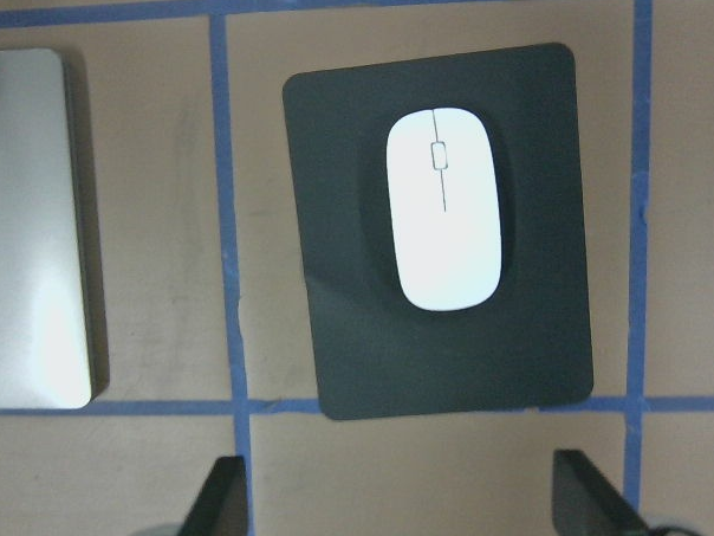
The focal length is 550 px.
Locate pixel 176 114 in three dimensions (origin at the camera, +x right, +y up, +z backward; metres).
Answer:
(-0.105, 0.090, -0.321)

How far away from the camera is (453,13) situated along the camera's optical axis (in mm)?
307

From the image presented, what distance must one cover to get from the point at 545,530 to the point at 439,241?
0.20 m

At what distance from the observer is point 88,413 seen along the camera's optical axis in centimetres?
34.6

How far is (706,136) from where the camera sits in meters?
0.31

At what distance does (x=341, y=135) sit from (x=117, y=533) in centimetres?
29.1

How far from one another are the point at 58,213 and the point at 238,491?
0.26 m

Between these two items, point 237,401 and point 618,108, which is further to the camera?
point 237,401

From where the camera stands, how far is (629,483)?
0.33 m

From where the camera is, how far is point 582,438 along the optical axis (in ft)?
1.09

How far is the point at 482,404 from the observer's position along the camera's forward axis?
1.084 ft

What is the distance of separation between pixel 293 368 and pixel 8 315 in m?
0.18

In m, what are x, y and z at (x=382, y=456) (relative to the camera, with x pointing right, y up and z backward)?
(0.016, -0.116, -0.339)

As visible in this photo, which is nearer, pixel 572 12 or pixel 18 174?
pixel 572 12

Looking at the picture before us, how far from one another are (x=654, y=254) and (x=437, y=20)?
0.18 m

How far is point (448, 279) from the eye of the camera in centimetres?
30.3

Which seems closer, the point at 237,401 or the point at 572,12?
the point at 572,12

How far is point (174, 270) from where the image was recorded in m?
0.33

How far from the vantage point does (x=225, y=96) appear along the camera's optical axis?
0.32 meters

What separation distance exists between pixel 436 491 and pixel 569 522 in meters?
0.22

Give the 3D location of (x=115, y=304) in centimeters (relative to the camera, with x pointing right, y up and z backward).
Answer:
(-14.8, -2.2, -33.7)
